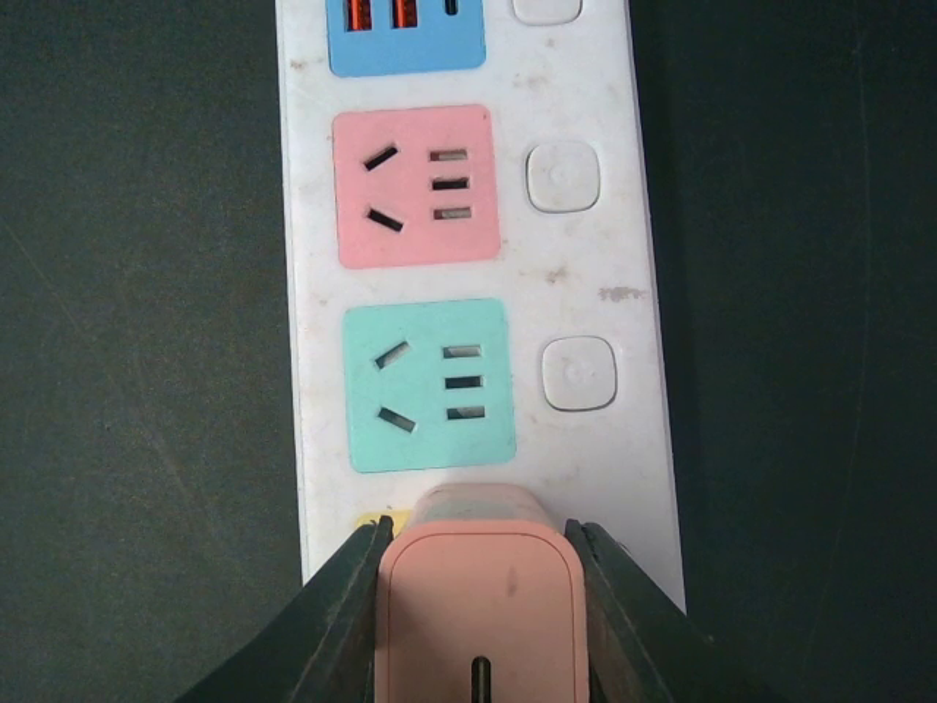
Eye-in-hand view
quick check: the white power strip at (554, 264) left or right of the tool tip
Pretty sure it's right.
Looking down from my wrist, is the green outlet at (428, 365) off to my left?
Yes.
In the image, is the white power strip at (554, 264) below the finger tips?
No.
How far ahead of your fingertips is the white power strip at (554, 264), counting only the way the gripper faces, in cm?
4.6 cm more.
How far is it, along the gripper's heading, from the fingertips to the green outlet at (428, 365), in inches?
Something like 1.3 in.
